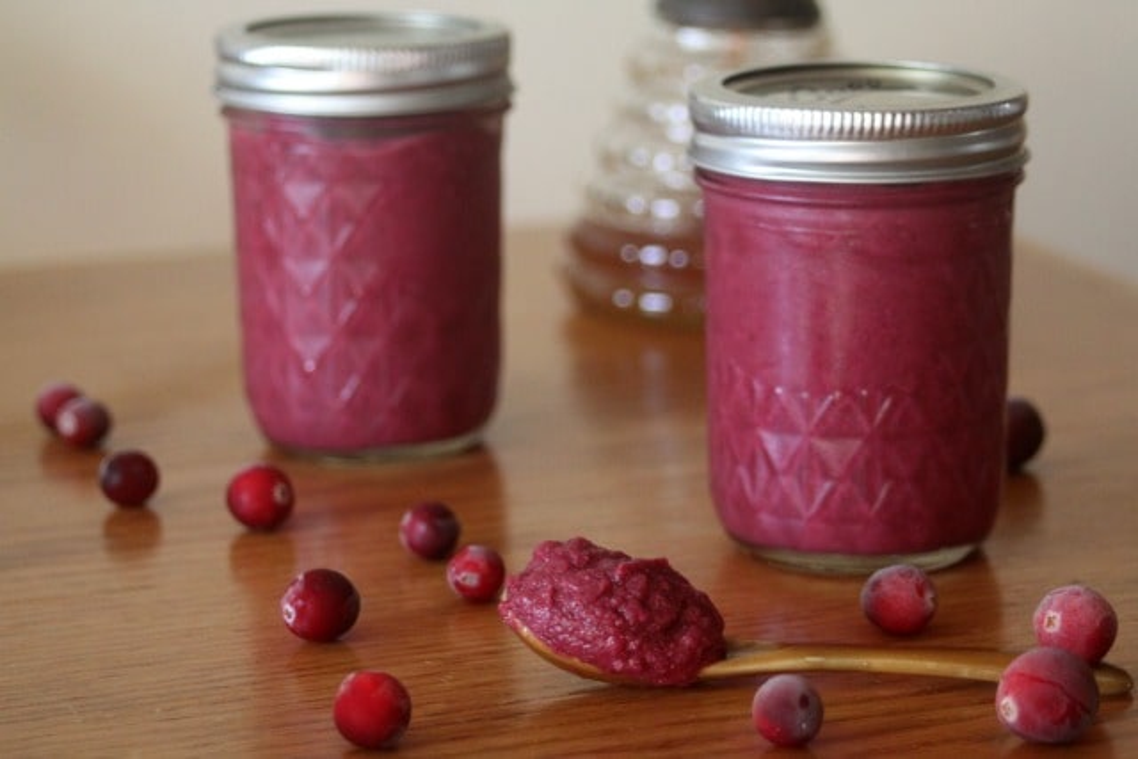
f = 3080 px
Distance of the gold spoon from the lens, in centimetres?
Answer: 60.9 cm
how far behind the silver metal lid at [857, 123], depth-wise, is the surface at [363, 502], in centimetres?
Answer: 9.8 cm
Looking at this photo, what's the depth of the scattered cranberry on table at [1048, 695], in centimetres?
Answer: 57.6 cm
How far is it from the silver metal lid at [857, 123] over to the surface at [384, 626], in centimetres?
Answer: 14.5 cm
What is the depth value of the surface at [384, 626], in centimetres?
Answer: 65.0 cm
